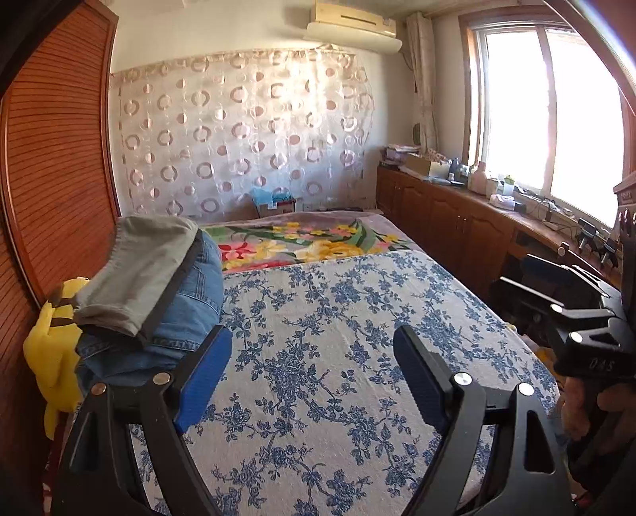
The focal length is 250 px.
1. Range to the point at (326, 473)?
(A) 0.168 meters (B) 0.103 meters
(A) 0.168 meters
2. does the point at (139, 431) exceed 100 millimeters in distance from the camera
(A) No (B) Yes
(B) Yes
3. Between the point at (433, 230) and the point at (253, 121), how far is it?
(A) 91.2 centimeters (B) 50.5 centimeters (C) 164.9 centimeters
(C) 164.9 centimeters
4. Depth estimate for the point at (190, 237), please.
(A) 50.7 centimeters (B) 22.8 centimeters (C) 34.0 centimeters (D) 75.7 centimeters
(C) 34.0 centimeters
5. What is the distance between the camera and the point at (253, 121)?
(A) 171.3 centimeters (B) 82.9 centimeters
(A) 171.3 centimeters
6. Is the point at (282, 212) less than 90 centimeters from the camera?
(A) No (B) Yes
(A) No
